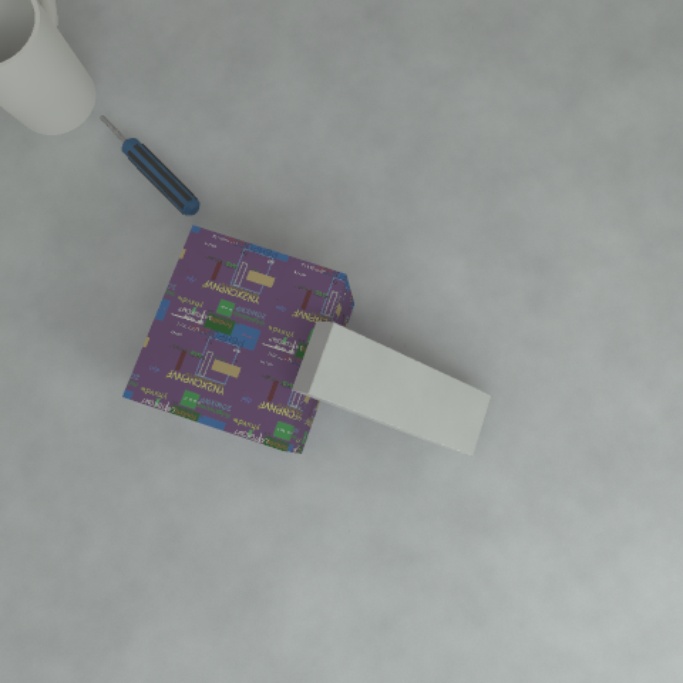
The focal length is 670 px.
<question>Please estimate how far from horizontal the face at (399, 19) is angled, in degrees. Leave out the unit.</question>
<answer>0</answer>
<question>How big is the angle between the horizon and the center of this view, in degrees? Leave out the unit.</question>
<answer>78</answer>
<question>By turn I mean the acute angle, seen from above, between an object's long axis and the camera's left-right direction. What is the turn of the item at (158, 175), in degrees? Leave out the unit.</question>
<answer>46</answer>
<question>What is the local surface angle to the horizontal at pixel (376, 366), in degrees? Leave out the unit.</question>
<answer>37</answer>
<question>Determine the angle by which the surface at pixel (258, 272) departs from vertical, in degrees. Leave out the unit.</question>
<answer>90</answer>
